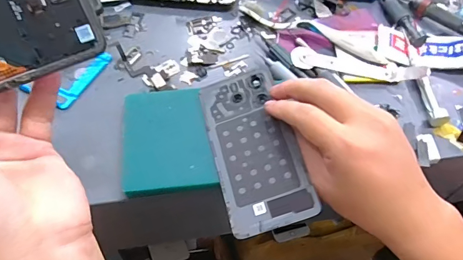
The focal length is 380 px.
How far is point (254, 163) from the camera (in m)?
0.340
